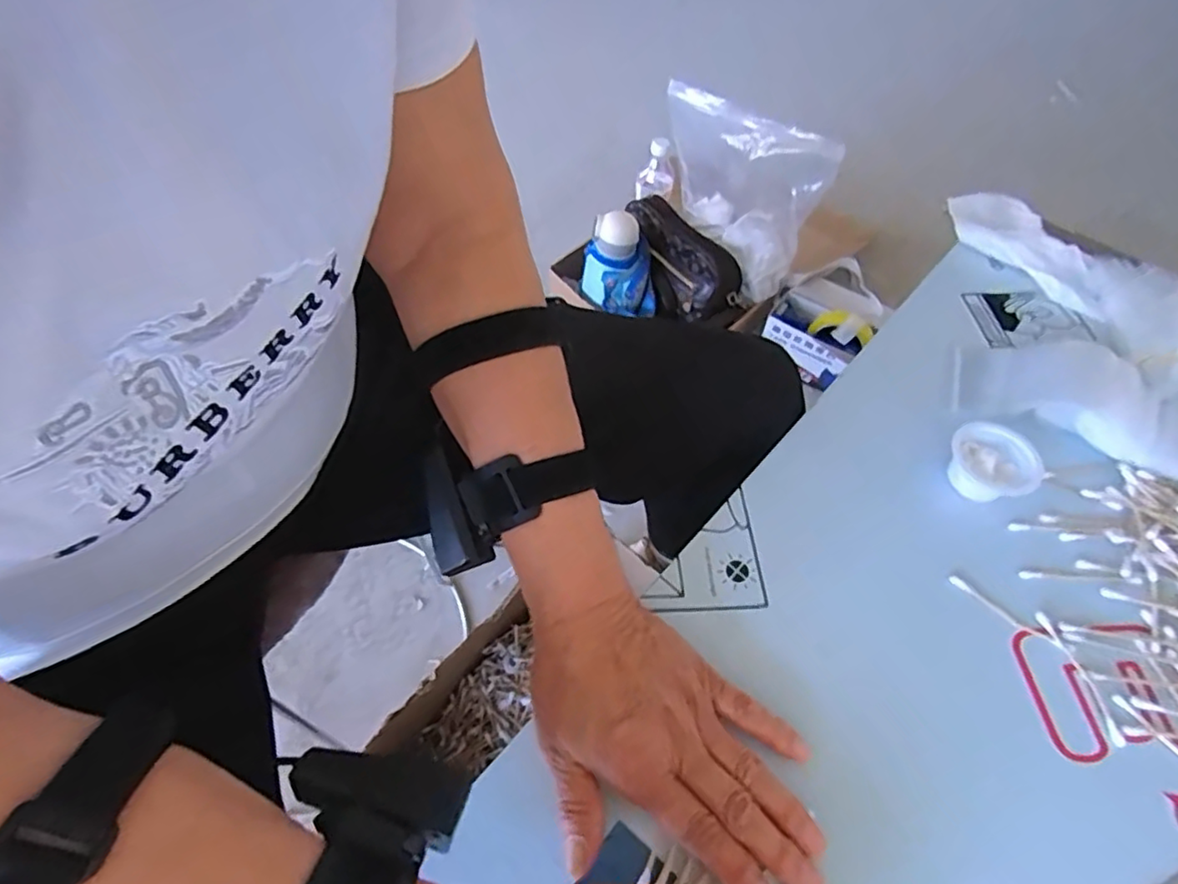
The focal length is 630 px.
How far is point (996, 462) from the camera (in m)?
0.399
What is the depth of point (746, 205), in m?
0.959
